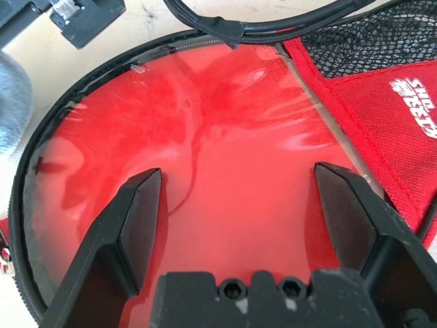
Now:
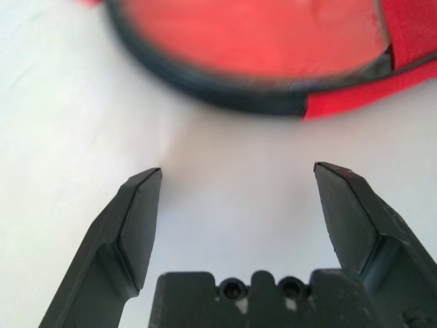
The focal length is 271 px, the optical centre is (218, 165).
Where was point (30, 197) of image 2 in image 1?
out of view
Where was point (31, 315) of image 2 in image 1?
out of view
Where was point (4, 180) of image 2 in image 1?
out of view
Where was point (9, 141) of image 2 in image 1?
out of view
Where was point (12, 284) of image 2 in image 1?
out of view
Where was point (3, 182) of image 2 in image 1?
out of view
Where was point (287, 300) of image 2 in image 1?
on the gripper
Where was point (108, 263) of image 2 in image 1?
on the gripper
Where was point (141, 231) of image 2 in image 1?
on the gripper
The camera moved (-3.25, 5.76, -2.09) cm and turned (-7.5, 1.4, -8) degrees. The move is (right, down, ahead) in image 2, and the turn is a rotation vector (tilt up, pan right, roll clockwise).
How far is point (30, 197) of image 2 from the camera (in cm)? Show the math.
Same point in image 1: out of view, so can't triangulate
Estimated depth ≈ 12.9 cm
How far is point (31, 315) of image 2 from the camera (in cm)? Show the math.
Same point in image 1: out of view, so can't triangulate
Estimated depth ≈ 11.3 cm
